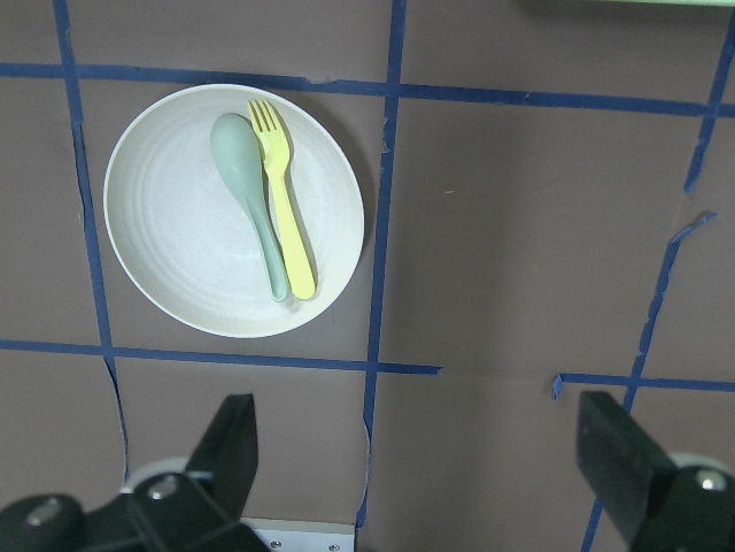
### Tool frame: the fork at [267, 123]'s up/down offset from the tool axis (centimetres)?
Go 10 centimetres up.

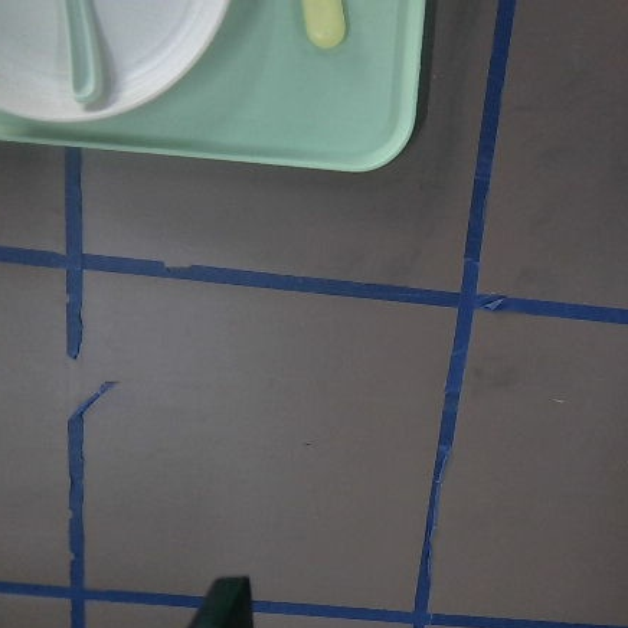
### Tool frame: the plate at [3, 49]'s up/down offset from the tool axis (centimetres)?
Go 20 centimetres up.

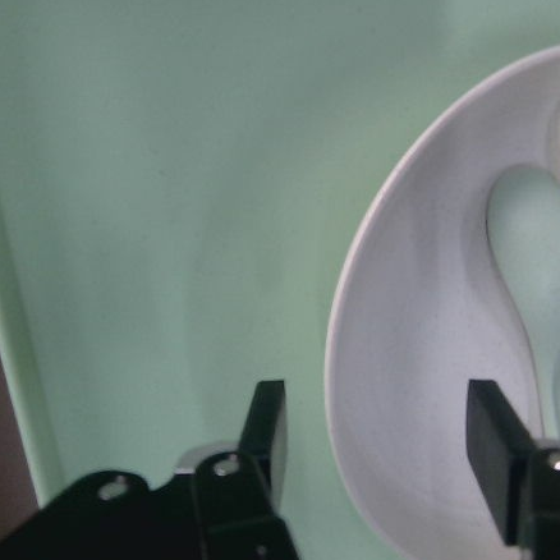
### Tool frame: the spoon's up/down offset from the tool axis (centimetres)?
Go 4 centimetres up.

